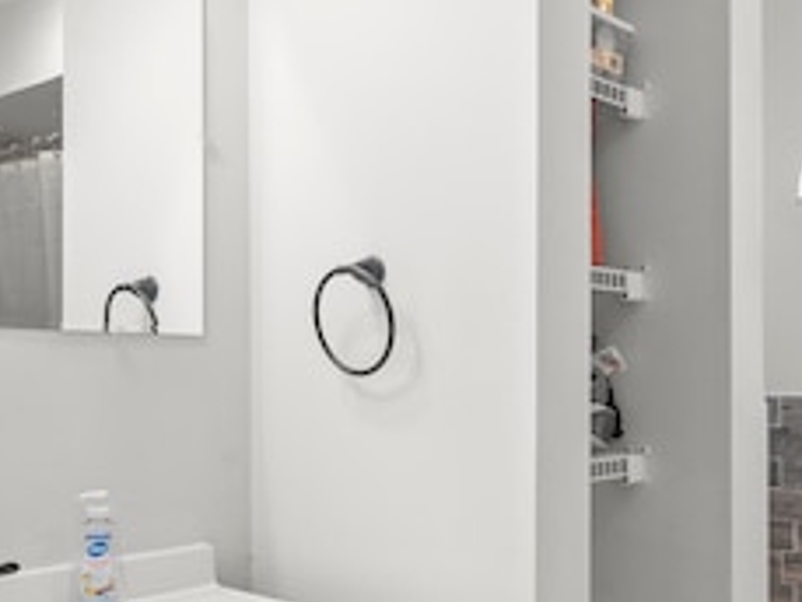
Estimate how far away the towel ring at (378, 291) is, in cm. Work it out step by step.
Edge pixels: (356, 258), (356, 380)
Physical size ≈ 18.5 cm
Apparent size = 380 − 258 = 122 px
Focal length ≈ 990 px
Depth = focal length × physical size ÷ apparent size = 990 × 18.5 ÷ 122 = 150.1 cm
